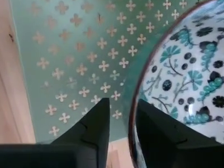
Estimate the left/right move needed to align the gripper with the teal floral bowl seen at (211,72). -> right 72mm
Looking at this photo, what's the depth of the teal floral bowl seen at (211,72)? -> 142mm
